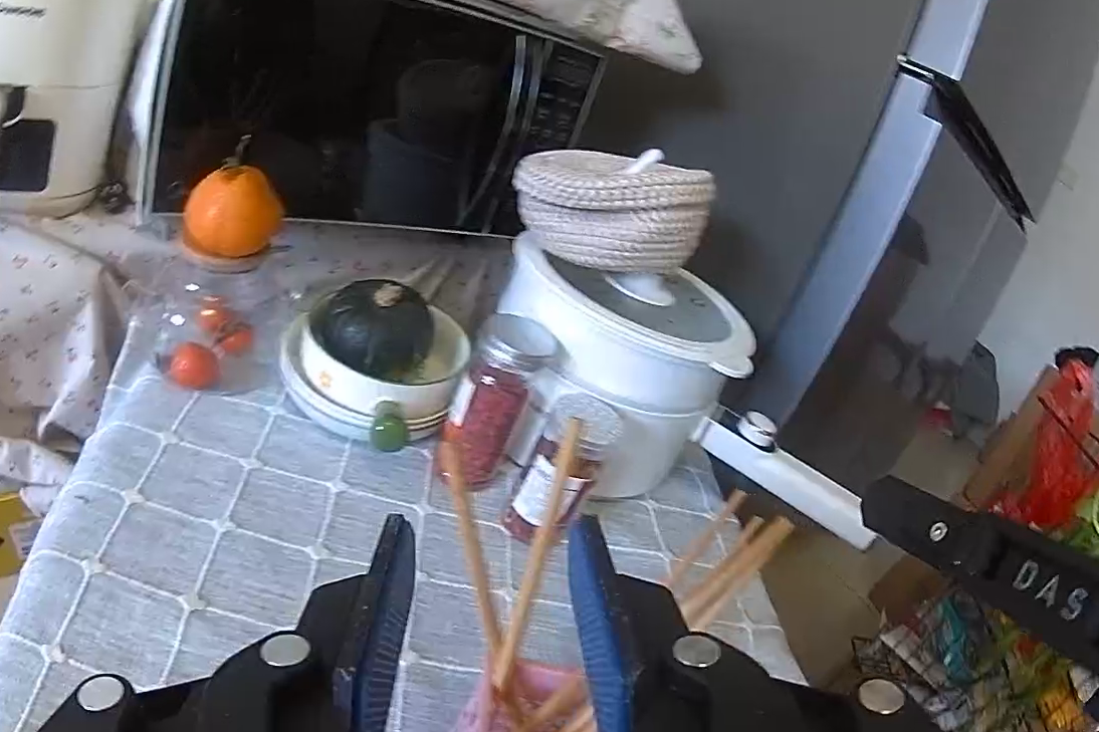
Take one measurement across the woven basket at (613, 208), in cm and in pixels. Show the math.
True size ~ 16.2 cm
Opposite edges: (518, 207), (708, 214)
Size in pixels = sqrt((708 - 518)**2 + (214 - 207)**2) = 190 px
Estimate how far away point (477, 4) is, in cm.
52.0
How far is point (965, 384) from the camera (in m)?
2.032
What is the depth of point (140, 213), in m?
0.499
